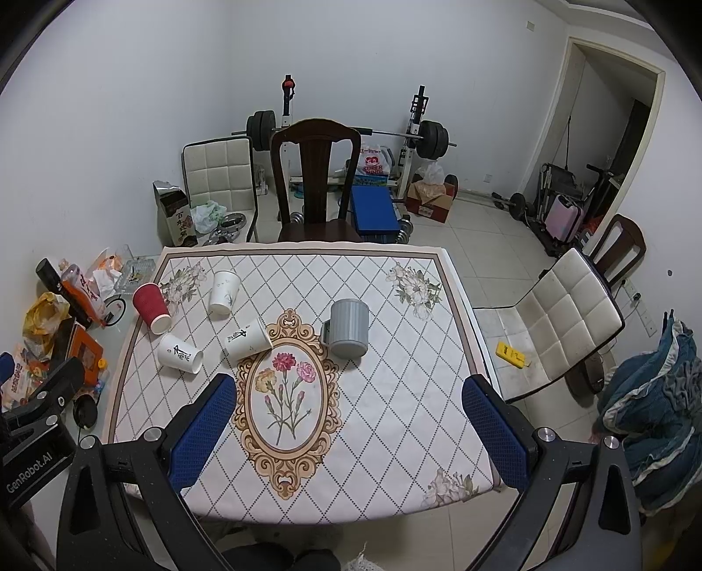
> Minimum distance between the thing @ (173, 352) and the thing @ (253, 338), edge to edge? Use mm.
56
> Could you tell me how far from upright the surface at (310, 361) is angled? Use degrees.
90
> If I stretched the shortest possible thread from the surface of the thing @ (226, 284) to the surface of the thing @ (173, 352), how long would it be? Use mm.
105
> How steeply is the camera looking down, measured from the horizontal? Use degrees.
49
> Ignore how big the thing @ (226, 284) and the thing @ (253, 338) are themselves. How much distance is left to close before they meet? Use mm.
82
